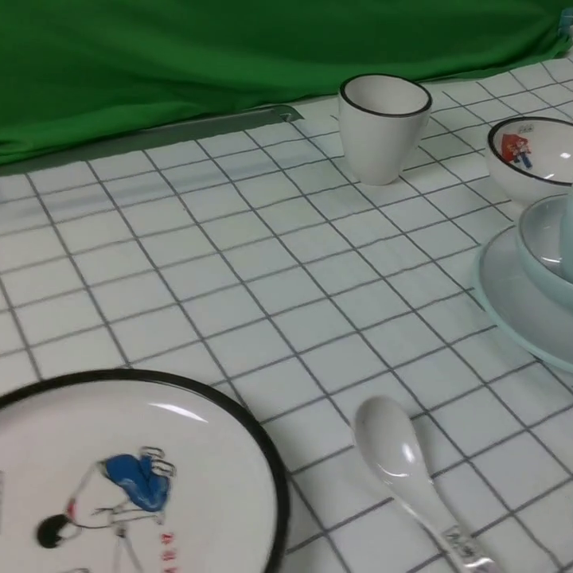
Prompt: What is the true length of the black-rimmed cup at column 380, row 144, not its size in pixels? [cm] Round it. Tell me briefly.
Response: Maybe 10 cm.

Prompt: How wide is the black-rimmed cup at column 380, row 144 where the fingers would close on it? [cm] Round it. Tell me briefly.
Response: 7 cm or so.

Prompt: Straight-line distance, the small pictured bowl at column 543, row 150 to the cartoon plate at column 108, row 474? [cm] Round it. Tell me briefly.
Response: Around 46 cm, point to point.

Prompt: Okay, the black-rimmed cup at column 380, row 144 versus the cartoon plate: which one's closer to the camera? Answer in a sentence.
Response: The cartoon plate sits closer.

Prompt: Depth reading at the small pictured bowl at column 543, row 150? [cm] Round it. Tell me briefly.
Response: 65 cm or so.

